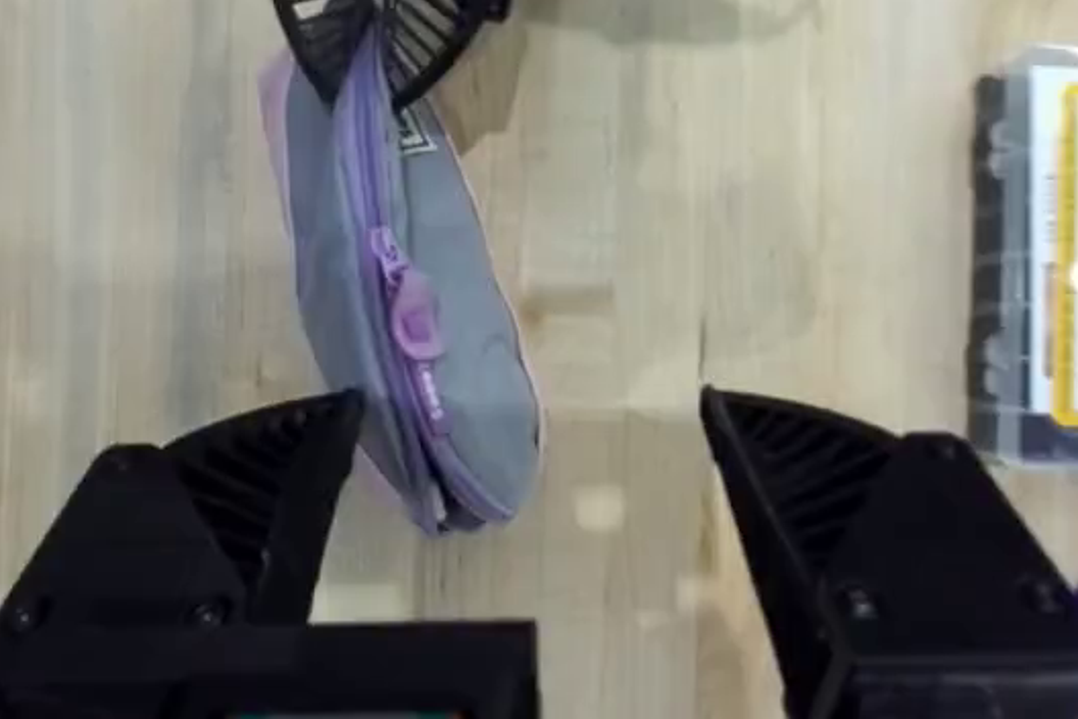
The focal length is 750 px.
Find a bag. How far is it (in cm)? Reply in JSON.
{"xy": [407, 317], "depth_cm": 25.6}
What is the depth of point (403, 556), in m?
0.354
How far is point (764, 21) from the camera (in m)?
0.373
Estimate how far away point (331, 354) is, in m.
0.288
